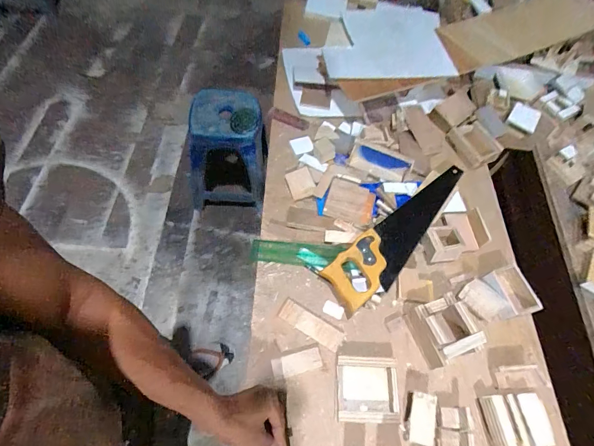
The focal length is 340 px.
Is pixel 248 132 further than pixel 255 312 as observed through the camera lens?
Yes

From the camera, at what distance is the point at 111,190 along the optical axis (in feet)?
5.111

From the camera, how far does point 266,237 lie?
2.252 feet

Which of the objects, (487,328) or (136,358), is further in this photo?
(487,328)

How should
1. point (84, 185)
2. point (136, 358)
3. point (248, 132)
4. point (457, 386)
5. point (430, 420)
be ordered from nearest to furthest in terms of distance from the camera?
1. point (136, 358)
2. point (430, 420)
3. point (457, 386)
4. point (248, 132)
5. point (84, 185)

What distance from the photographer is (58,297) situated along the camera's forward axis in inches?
11.66

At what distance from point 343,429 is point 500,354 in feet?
1.046

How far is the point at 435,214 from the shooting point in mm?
684

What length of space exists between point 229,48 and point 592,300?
52.76 inches

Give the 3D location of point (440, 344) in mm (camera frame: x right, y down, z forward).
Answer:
(228, 193, 538)

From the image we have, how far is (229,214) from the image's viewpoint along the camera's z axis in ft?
5.069

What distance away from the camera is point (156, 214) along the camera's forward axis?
5.245 feet

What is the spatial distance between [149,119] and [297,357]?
156.8 centimetres

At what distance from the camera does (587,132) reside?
808 millimetres

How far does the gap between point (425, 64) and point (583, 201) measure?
0.568m

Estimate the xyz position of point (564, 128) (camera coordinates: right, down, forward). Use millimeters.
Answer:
(644, -227, 815)

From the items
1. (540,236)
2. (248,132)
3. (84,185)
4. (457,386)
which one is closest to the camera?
(457,386)

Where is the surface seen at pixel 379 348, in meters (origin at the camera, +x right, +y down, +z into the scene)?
(0.145, 0.220, 0.596)

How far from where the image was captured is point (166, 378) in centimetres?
39.1

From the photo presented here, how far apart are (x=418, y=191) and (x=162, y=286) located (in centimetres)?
110.0

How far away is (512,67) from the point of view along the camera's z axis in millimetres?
880

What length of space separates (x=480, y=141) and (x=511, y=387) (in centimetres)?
52.6

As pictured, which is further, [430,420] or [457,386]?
[457,386]
